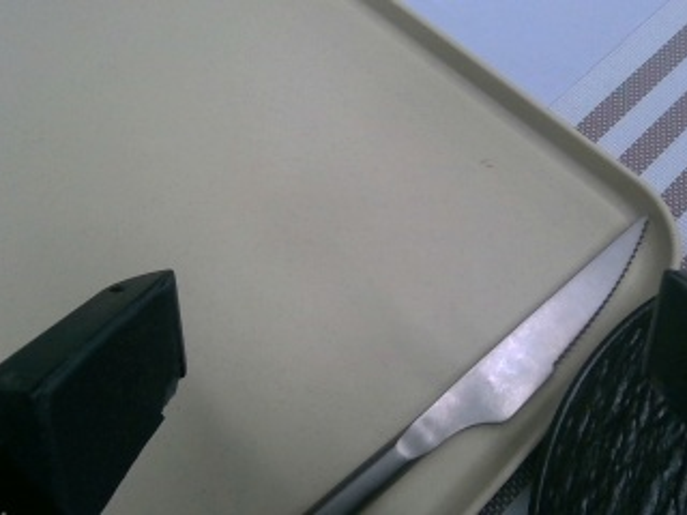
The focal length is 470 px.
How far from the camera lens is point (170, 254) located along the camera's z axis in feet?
0.645

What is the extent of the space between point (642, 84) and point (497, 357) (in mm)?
146

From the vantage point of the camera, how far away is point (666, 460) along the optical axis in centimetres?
14.0

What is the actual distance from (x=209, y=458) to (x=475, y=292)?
115mm

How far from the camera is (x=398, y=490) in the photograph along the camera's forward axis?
0.159m

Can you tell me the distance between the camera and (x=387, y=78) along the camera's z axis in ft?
0.709

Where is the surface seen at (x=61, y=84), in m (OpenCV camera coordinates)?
(-0.136, -0.084, 0.232)

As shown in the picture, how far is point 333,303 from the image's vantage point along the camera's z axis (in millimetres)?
183

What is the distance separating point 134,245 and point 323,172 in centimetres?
8.5

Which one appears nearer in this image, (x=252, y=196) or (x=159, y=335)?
(x=159, y=335)

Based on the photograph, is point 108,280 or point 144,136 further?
point 144,136

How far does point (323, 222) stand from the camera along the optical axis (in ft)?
0.642

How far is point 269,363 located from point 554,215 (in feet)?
0.418

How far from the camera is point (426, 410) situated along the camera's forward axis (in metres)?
0.166

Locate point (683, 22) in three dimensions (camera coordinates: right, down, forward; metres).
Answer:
(0.164, -0.113, 0.214)

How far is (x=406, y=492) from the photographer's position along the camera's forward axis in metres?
0.158

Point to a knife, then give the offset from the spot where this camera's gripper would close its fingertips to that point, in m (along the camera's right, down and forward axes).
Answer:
(514, 376), offset (0.046, 0.036, 0.052)

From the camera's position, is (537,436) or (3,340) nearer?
(537,436)
